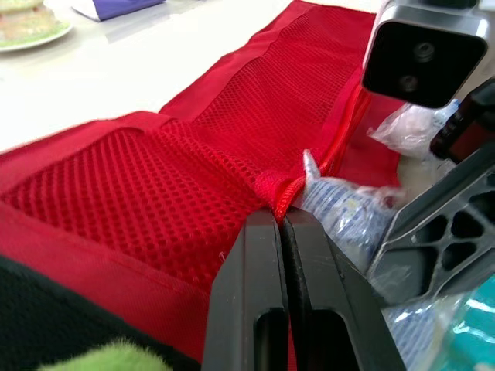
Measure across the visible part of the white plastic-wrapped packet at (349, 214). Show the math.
Physical span ≈ 2.8 cm
Edge pixels: (304, 192), (384, 232)
Span in pixels = √((384 - 304)² + (232 - 192)²) = 89 px
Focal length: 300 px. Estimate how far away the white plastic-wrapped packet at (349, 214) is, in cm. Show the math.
Distance = focal length · physical span / span in pixels = 300 · 2.8 / 89 = 9.4 cm
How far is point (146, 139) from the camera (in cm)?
14.3
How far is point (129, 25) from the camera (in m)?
0.40
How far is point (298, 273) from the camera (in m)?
0.06
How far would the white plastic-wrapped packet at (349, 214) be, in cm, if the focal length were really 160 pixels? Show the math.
Distance = focal length · physical span / span in pixels = 160 · 2.8 / 89 = 5.0 cm
